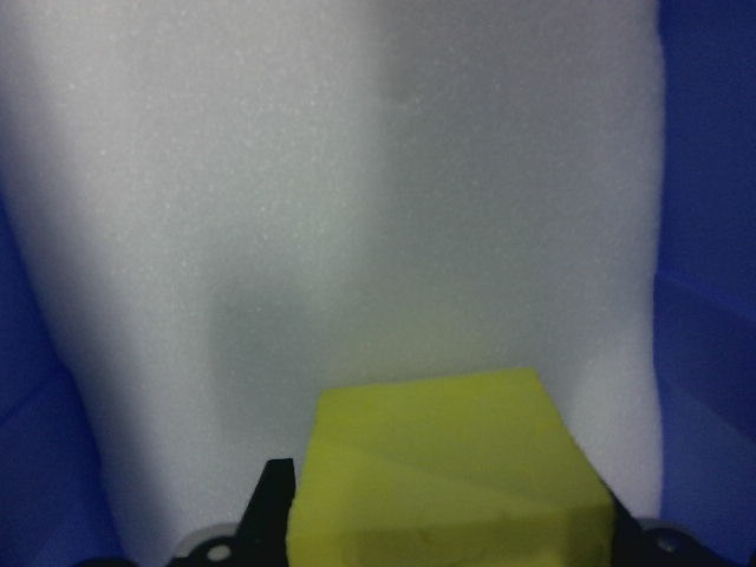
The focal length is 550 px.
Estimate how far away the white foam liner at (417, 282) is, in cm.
15.5
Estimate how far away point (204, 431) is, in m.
0.164
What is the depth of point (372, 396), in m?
0.159
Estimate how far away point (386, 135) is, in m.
0.144
